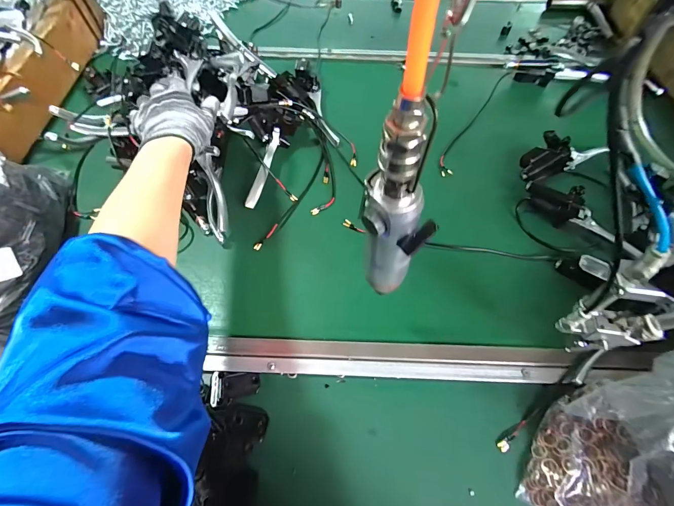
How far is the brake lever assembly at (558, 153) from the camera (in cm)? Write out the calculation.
Opposite edges: (521, 178), (608, 149)
True size ≈ 15.1 cm
Size in the image = sqrt((608 - 521)^2 + (178 - 149)^2) = 92 px
Focal length ≈ 340 px
Depth = focal length * true size / size in the image = 340 * 15.1 / 92 = 55.8 cm
